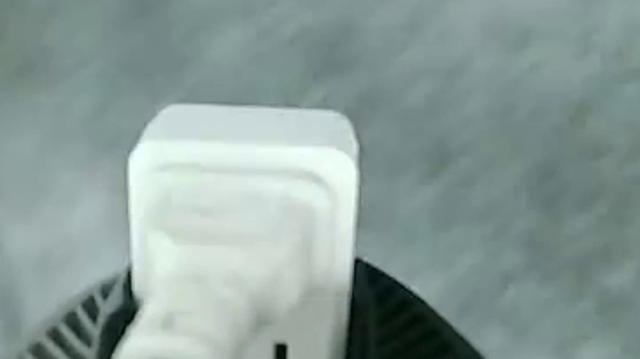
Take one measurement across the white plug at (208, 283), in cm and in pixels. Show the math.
Real size ≈ 3.1 cm
Edges: (132, 277), (347, 296)
Apparent size = √((347 - 132)² + (296 - 277)²) = 216 px
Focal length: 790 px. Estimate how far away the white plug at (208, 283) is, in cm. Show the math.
Distance = focal length × real size / apparent size = 790 × 3.1 / 216 = 11.3 cm
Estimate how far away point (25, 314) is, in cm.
19.4
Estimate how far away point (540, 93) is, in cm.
16.0
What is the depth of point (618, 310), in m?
0.175
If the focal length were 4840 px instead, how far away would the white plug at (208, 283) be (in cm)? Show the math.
Distance = focal length × real size / apparent size = 4840 × 3.1 / 216 = 69.5 cm
